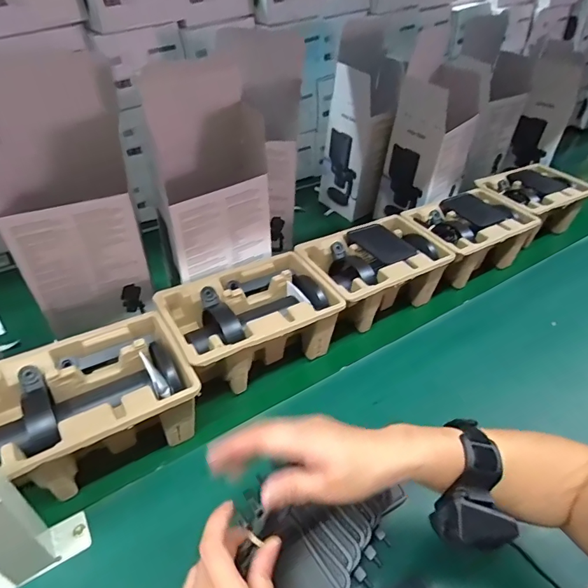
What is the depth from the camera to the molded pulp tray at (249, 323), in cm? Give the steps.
Edge pixels: (187, 361), (335, 293)
True size parallel to the image plane ~ 23.4 cm
Size in pixels = sqrt((335 - 187)**2 + (361 - 293)**2) = 163 px
Focal length ~ 420 px
Distance from the camera = focal length * true size / size in pixels = 420 * 23.4 / 163 = 60.3 cm
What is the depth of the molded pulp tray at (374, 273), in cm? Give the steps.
Edge pixels: (295, 247), (454, 258)
True size parallel to the image plane ~ 26.7 cm
Size in pixels = sqrt((454 - 295)**2 + (258 - 247)**2) = 159 px
Distance from the camera = focal length * true size / size in pixels = 420 * 26.7 / 159 = 70.5 cm
